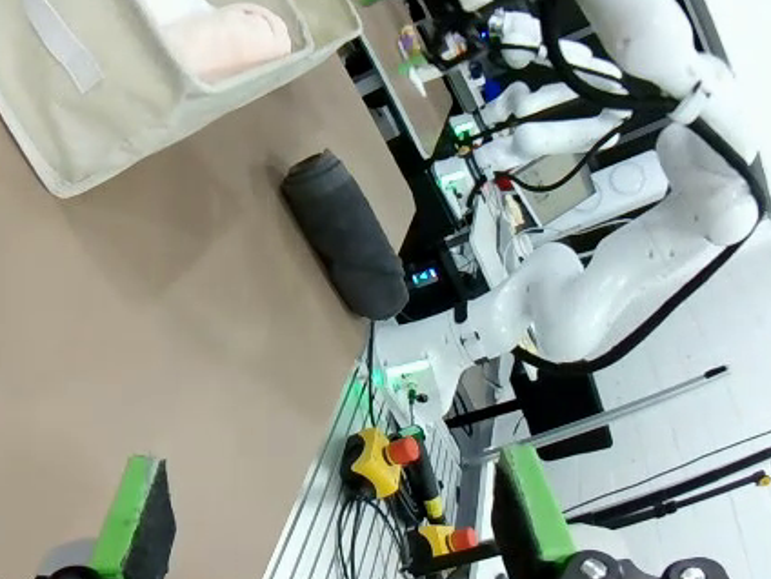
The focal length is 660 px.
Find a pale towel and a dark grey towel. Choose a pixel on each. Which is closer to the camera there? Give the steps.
Pale towel: at (219, 28), depth ≈ 48.1 cm
Dark grey towel: at (342, 232), depth ≈ 72.6 cm
Comparison: 48.1 < 72.6
Answer: pale towel
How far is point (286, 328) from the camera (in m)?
0.635
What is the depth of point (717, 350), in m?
3.138
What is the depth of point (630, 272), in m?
0.895
